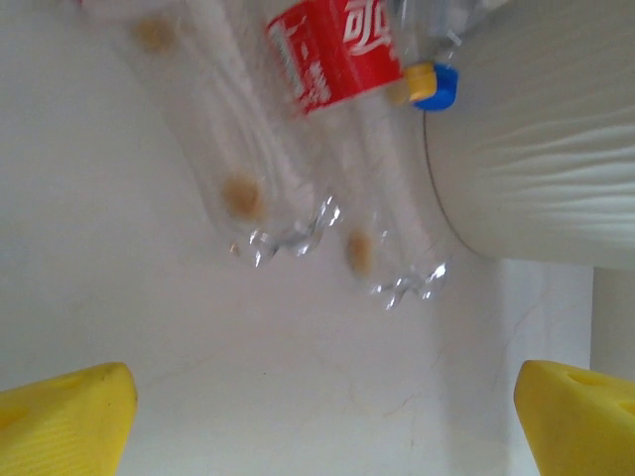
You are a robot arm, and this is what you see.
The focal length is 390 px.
Prompt: In terms of distance to the camera, which is greater: the red-labelled bottle at (x=337, y=50) or the blue cap at (x=442, y=87)?
Response: The blue cap

Prompt: Depth comparison between the bin wall at (x=556, y=149) and the spot at pixel (x=145, y=282): which is farther?
Response: The bin wall at (x=556, y=149)

Prompt: Compared with the spot at pixel (x=188, y=285), is the spot at pixel (x=53, y=249) farther from the camera? Write 1 for yes and 0 for no.
Response: 0

